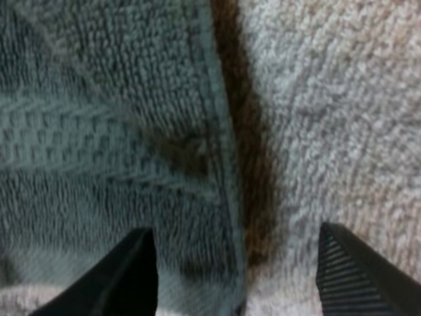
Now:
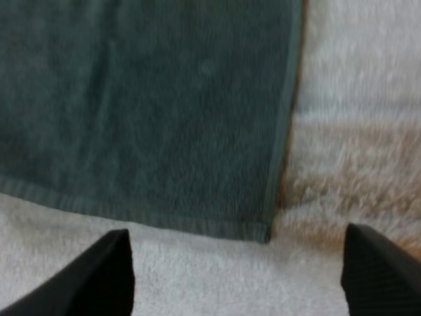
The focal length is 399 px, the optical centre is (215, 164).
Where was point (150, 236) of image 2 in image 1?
out of view
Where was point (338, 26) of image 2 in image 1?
out of view
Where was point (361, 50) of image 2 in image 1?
out of view
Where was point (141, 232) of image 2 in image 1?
out of view
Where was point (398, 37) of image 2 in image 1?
out of view
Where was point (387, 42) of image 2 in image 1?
out of view
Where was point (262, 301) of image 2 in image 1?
out of view
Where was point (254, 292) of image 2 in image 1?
out of view
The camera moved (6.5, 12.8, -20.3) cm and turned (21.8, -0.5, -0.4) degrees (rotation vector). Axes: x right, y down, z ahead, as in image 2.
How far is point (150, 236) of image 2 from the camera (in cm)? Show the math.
Match in image 1: out of view, so can't triangulate
Depth ≈ 31.2 cm
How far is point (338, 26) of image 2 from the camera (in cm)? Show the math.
Match in image 1: out of view, so can't triangulate
Depth ≈ 27.7 cm
